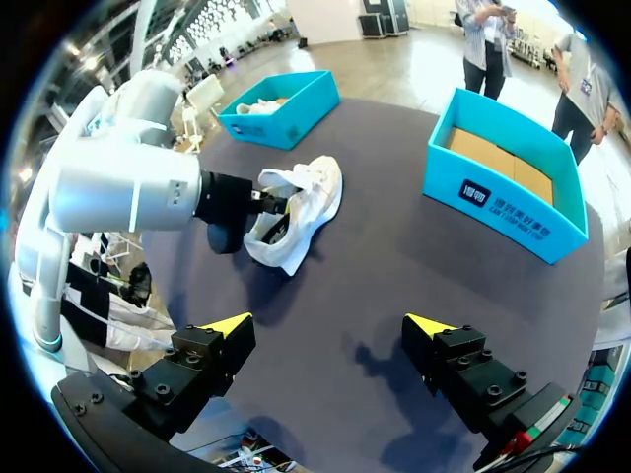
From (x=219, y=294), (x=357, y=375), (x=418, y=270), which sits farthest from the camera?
(x=219, y=294)

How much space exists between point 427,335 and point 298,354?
335 mm

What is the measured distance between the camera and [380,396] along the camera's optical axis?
282 millimetres

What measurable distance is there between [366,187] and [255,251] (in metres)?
0.28

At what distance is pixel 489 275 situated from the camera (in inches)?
12.09

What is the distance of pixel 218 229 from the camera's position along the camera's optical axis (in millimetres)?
267

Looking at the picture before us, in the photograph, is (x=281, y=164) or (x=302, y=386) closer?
(x=302, y=386)

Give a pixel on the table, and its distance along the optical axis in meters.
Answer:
(394, 267), 0.371 meters

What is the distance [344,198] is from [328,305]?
23.7 cm

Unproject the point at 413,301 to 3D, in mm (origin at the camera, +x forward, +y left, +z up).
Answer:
(337, -149, -104)

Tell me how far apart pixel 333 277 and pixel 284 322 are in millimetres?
135

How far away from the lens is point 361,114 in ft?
1.90

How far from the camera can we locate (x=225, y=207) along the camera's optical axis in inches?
9.40

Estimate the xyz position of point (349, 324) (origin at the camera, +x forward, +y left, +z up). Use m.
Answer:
(0.352, -0.036, -0.148)

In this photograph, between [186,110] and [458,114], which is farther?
[186,110]

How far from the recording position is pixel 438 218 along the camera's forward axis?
0.38 meters

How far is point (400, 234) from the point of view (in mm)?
392

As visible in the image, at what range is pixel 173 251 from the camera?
0.58m
